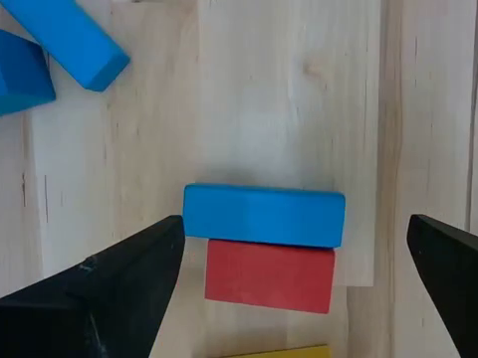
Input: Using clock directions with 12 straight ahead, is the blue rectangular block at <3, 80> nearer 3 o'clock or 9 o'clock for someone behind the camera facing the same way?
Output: 9 o'clock
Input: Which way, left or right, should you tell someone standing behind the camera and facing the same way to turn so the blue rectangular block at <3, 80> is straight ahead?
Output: left
